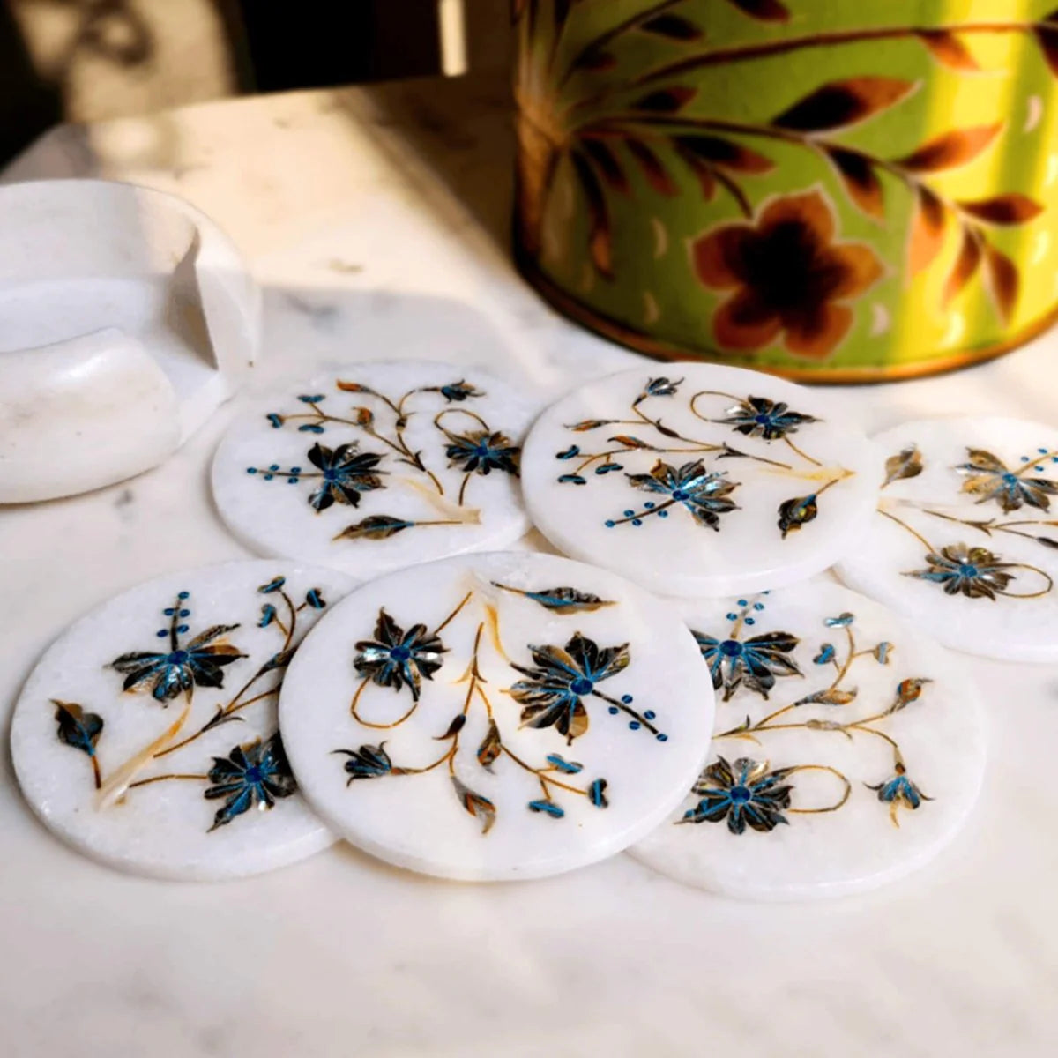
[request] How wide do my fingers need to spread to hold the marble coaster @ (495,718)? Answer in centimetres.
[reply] roughly 9.9 cm
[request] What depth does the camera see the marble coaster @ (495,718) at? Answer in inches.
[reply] Somewhere near 17.1 in.
